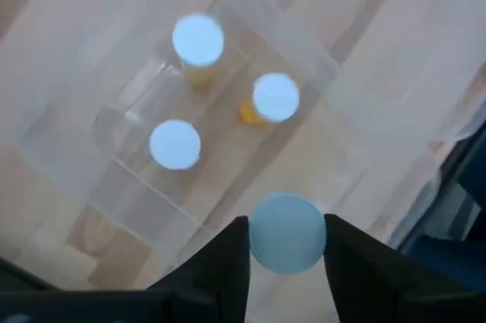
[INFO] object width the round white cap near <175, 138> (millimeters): 26
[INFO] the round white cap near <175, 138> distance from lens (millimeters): 165
